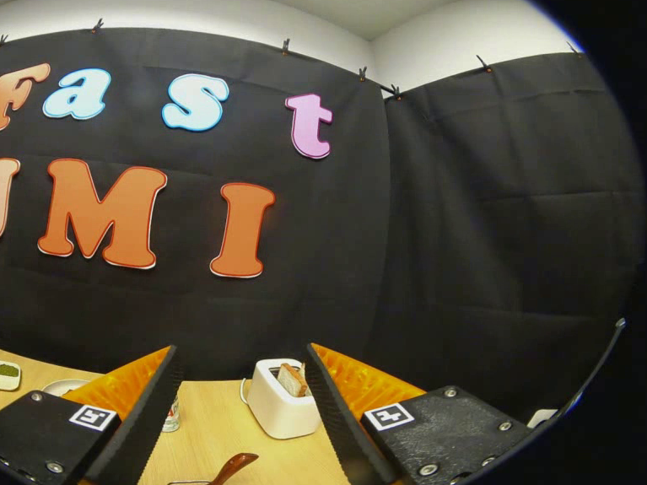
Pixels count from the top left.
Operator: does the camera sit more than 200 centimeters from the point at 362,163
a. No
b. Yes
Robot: a
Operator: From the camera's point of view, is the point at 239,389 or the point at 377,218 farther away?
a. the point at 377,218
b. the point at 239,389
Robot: a
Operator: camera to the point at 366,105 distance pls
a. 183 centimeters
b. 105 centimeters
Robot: b
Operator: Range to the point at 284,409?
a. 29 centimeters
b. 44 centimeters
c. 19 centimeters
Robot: b
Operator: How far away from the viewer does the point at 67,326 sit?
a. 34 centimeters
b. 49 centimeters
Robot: b
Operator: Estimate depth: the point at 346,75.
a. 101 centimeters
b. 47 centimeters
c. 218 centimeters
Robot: a
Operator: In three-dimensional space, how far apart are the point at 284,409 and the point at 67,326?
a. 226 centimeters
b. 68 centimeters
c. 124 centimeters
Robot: b
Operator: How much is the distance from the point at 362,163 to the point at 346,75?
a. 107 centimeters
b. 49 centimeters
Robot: b
